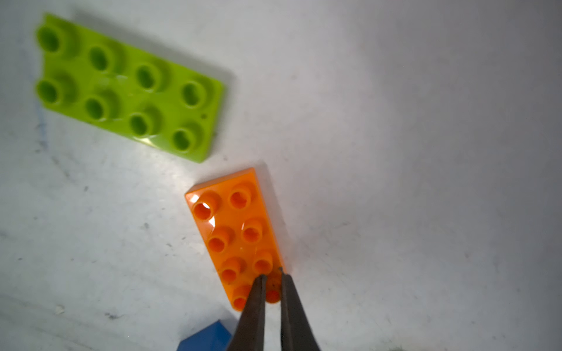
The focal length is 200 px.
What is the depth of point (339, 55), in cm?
8.1
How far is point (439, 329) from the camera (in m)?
0.121
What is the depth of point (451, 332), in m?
0.122
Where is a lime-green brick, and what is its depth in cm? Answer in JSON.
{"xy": [106, 83], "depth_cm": 7.3}
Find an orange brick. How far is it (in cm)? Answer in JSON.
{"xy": [225, 201], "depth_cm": 8.5}
